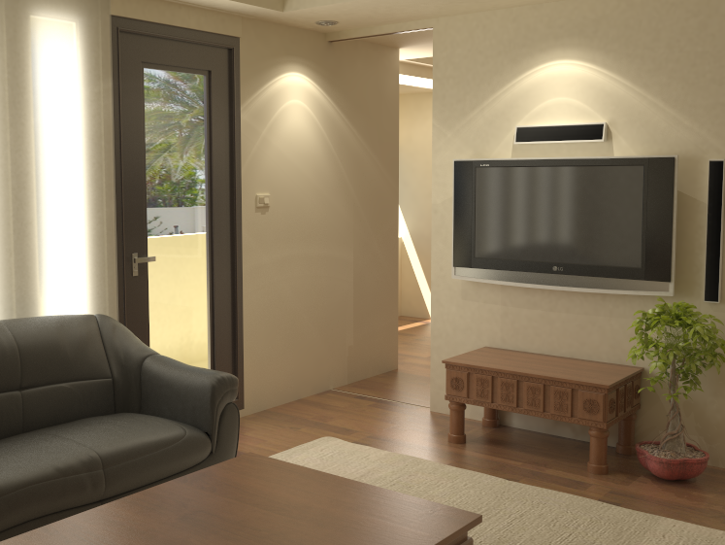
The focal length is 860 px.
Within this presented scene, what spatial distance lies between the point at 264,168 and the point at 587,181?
2.08 meters

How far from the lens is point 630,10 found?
15.9 ft

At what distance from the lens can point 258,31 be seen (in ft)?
18.3

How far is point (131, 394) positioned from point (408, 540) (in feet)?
7.00

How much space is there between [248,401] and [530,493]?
6.96 feet

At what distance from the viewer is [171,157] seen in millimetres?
5120

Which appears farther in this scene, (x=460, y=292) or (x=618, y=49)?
(x=460, y=292)

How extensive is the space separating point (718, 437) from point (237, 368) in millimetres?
2888

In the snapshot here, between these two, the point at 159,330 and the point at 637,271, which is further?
the point at 159,330

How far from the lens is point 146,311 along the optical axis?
500 centimetres

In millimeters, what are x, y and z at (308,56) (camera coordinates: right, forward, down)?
(-381, 5981, -1507)

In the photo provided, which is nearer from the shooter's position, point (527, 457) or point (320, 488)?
point (320, 488)

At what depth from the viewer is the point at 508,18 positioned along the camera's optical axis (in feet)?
17.3

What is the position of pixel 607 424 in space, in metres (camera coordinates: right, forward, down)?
(1.28, 4.59, 0.79)

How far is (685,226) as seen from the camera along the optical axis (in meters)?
4.77

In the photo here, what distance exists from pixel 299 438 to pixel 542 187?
6.86ft

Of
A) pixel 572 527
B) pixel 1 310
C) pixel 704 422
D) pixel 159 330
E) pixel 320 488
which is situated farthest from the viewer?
pixel 159 330

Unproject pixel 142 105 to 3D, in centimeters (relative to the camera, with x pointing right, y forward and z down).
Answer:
(-127, 490, -96)

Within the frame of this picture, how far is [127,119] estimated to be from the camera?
4801 millimetres

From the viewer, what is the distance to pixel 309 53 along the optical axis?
19.6ft

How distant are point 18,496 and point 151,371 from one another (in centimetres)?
115

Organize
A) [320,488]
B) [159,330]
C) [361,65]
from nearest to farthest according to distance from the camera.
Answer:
[320,488] < [159,330] < [361,65]

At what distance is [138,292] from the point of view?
16.2ft
